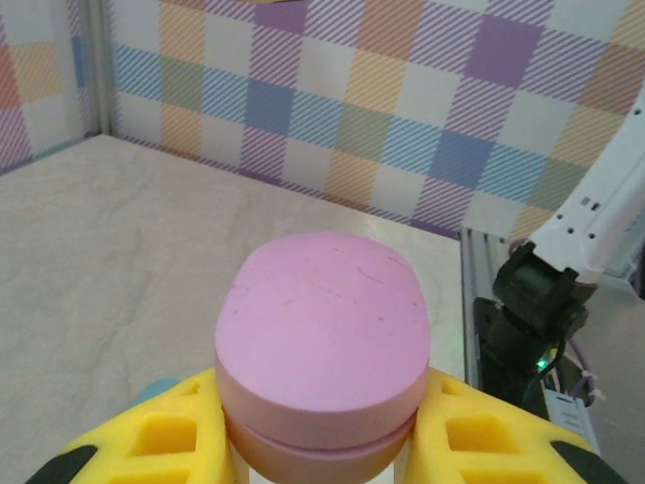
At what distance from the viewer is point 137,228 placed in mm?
584

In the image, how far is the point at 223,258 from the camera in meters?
0.566

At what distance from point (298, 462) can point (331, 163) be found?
2.433ft

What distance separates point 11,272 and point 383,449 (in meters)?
0.544

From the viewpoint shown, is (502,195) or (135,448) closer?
(135,448)

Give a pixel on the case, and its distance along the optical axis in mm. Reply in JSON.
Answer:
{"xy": [320, 335], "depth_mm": 69}

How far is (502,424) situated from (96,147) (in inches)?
33.31

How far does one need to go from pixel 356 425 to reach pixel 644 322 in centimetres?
74.5

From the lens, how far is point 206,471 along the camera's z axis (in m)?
0.055

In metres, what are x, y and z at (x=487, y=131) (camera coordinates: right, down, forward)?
(0.270, -0.181, 0.688)

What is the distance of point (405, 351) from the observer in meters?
0.068

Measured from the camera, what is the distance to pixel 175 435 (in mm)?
68

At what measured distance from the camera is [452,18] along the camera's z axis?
624 millimetres

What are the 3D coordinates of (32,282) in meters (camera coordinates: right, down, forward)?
(-0.324, 0.046, 0.463)

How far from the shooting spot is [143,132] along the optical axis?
850mm

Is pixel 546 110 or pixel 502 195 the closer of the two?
pixel 546 110

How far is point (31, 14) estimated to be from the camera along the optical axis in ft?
2.102

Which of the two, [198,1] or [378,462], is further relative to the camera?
[198,1]
